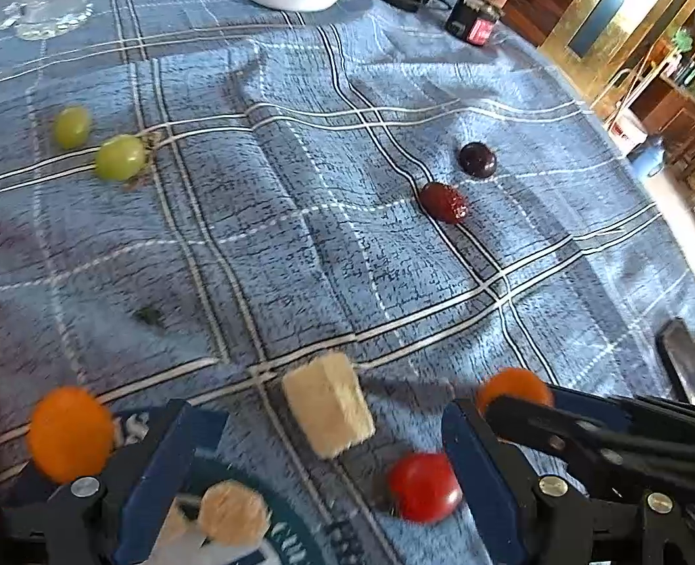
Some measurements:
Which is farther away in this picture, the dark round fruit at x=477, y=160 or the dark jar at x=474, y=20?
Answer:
dark jar
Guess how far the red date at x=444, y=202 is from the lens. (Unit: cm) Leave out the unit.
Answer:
24.6
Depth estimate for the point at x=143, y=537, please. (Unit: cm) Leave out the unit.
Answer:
6.3
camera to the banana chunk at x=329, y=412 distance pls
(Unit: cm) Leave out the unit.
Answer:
15.0
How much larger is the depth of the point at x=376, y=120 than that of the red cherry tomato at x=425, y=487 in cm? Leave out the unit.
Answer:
13.7
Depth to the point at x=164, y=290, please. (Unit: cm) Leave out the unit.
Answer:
17.0
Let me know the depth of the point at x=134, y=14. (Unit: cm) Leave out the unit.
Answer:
27.6
